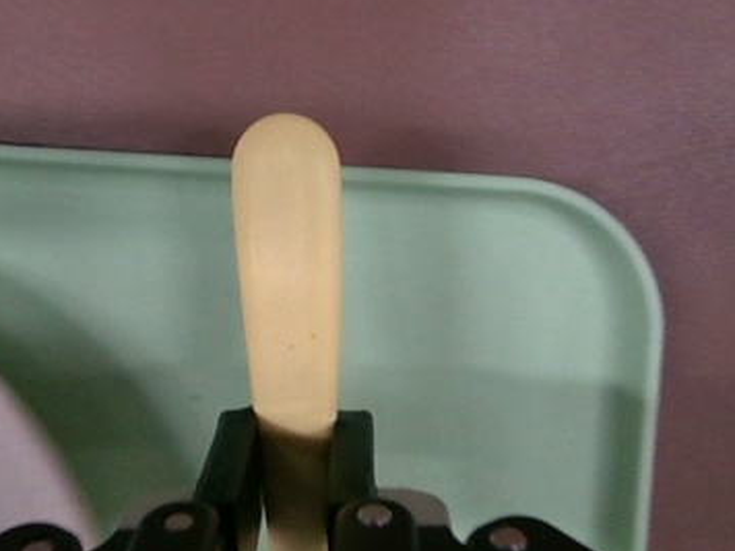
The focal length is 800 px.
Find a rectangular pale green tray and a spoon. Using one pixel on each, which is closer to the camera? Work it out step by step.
Rectangular pale green tray: pixel (502, 308), depth ~ 19.3 cm
Spoon: pixel (288, 164), depth ~ 14.9 cm
Depths: 14.9 < 19.3
Closer: spoon
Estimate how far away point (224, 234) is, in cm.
19.7
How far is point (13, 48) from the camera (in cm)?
20.1
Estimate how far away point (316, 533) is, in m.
0.15
